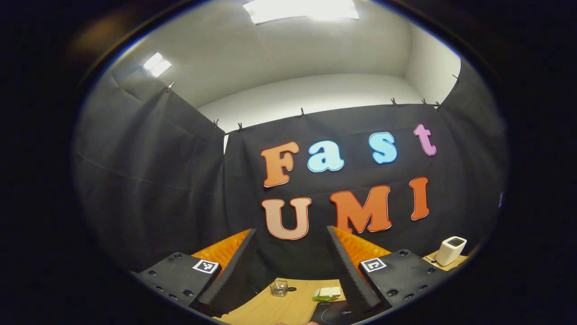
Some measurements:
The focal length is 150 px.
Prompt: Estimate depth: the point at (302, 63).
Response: 67.2 inches.

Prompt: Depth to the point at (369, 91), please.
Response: 64.7 inches.

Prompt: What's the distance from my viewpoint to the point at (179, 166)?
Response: 24.1 inches.

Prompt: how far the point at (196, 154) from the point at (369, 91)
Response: 90.8 inches.

